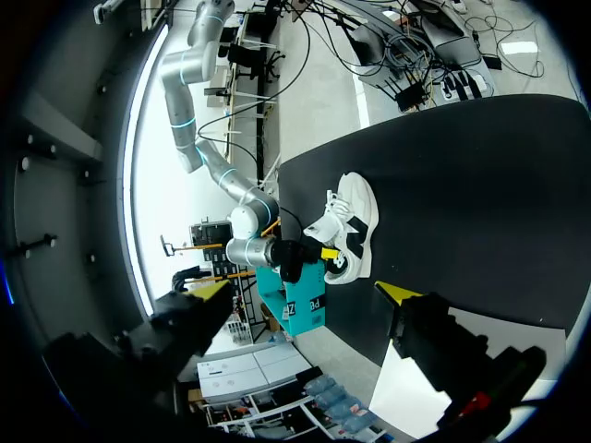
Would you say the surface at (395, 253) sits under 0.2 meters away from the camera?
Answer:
no
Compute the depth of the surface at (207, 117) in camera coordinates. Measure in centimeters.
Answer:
The surface at (207, 117) sits about 293.8 centimeters away.
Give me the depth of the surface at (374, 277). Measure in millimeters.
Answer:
Depth: 477 millimeters.
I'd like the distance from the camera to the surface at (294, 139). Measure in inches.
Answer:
It's 94.1 inches away.
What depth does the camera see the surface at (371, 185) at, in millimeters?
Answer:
Around 464 millimeters.
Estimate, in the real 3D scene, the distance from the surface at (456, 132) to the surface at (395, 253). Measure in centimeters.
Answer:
Approximately 30.2 centimeters.
